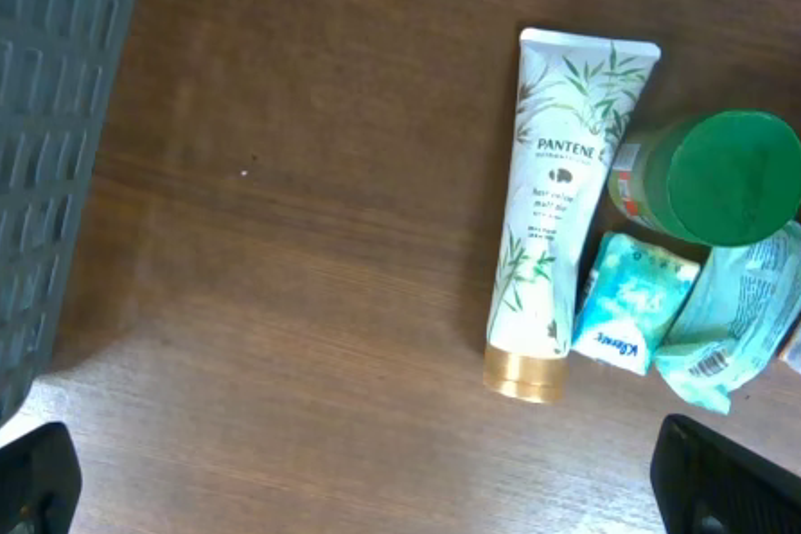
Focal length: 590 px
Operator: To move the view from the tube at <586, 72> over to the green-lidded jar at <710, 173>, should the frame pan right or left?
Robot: right
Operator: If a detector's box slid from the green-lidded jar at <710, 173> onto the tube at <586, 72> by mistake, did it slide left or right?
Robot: left
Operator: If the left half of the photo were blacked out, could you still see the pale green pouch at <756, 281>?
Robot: yes
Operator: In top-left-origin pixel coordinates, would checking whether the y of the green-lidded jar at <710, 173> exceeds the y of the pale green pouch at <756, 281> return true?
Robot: no
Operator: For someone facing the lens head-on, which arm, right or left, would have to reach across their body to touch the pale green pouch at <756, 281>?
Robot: right
